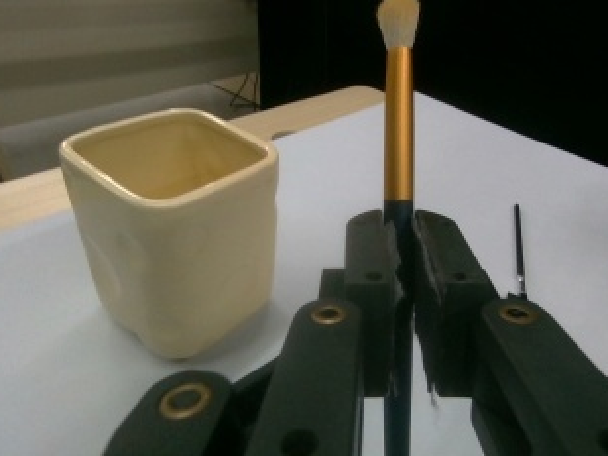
I need the width of the beige cup seen at (172, 175). (Unit: centimetres) Number only.

9.7

If I'm looking through this camera, how far away is the brush seen at (396, 14)? (Unit: centimetres) Number only.

8.2

If you measured straight from the beige cup seen at (172, 175) to the brush seen at (396, 14) with a ruler, what would you get? (Unit: centimetres) Number only.

21.1

